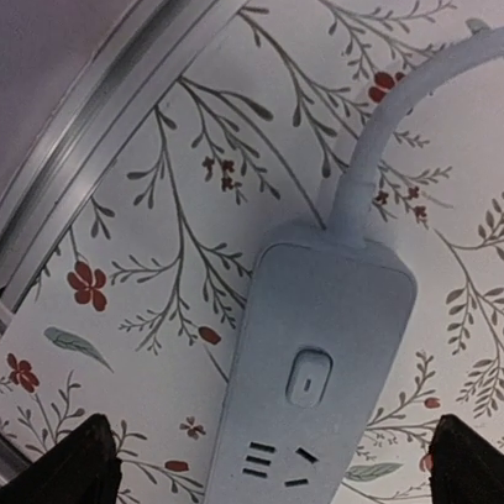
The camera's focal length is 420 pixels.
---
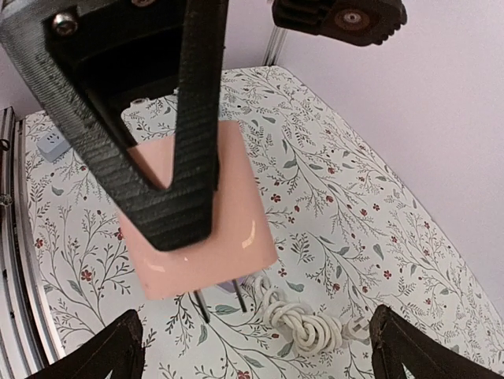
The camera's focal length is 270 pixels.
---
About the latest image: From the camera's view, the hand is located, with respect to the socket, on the right.
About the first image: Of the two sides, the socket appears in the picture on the right.
